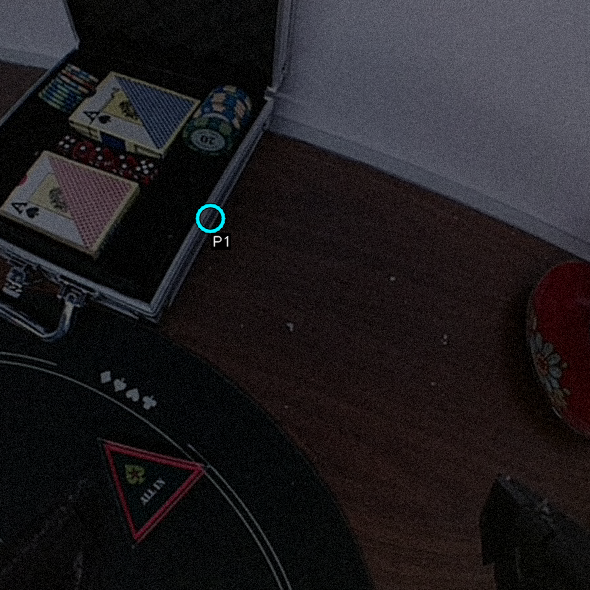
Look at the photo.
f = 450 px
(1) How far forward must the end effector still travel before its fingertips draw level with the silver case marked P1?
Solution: 23.5 centimeters.
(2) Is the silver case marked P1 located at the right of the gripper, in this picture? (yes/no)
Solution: No.
